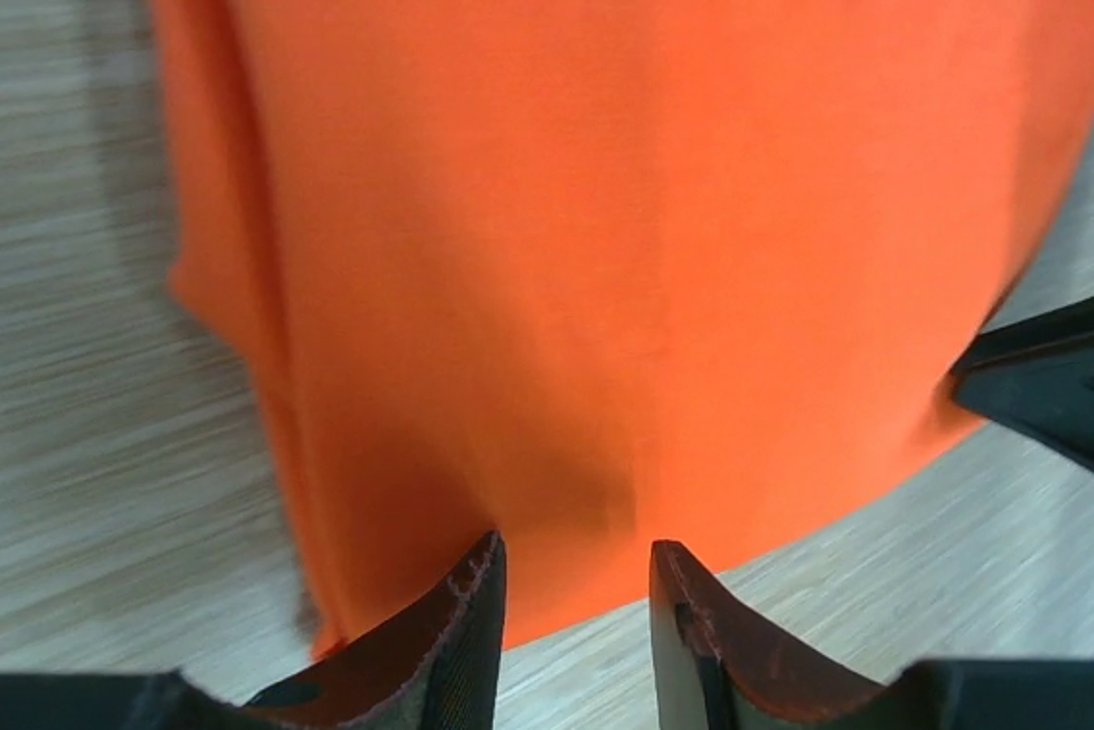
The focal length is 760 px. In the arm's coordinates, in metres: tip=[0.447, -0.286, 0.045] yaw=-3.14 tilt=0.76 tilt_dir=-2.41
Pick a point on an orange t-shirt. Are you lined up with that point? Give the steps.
Orange t-shirt: pixel (590, 276)
Where the gripper would land if lowered straight down: (518, 502)
Gap right in the picture ~ 0.018 m
Gap up in the picture ~ 0.048 m
Picture right, in the arm's axes = (cos(yaw), sin(yaw)) = (cos(-3.14), sin(-3.14)) = (-1.000, -0.002)
Picture up, in the arm's axes = (-sin(yaw), cos(yaw)) = (0.002, -1.000)
Move = gap right * picture right + gap up * picture up = 0.018 * (-1.000, -0.002) + 0.048 * (0.002, -1.000) = (-0.018, -0.048) m
New position = tip + move = (0.447, -0.286) + (-0.018, -0.048) = (0.429, -0.334) m
Distance to move = sqrt((-0.018)**2 + (-0.048)**2) = 0.051 m
Lined up (within 0.02 m)? 0.051 >= 0.02, so no
